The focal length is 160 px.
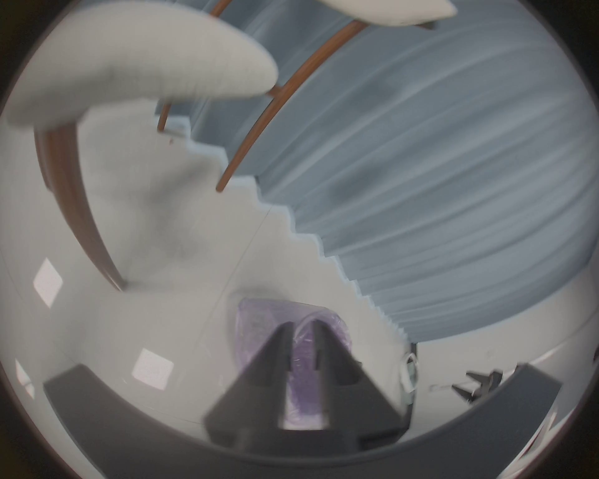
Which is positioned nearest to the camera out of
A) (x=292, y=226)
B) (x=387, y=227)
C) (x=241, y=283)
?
(x=241, y=283)

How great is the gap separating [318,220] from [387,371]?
135.0 centimetres

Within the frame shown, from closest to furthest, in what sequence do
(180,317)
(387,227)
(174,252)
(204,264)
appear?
(180,317) < (174,252) < (204,264) < (387,227)

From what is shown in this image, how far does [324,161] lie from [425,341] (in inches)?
87.21

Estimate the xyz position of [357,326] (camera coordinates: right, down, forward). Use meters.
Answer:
(0.350, 0.515, 0.862)

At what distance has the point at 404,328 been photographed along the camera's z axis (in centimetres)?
129.3

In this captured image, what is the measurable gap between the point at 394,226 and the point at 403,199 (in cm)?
11.1

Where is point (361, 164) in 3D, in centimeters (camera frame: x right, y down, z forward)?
(22.1, -26.5, 51.9)

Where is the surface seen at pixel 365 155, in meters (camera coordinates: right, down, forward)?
(0.225, -0.289, 0.491)

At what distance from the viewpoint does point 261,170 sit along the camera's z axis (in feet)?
2.015

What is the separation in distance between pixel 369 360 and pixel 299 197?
1061 millimetres

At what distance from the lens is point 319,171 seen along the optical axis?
1.726 feet

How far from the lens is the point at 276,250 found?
630mm

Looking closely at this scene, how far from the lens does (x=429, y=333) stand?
4.102ft

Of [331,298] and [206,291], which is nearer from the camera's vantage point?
[206,291]

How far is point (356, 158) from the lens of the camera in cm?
50.5

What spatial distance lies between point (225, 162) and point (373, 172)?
0.558 meters

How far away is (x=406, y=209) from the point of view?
555mm

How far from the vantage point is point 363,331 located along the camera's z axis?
887mm

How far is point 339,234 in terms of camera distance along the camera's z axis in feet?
2.478

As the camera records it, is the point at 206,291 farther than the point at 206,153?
No

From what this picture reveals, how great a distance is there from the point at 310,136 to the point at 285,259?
0.461m

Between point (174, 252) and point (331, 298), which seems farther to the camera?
point (331, 298)
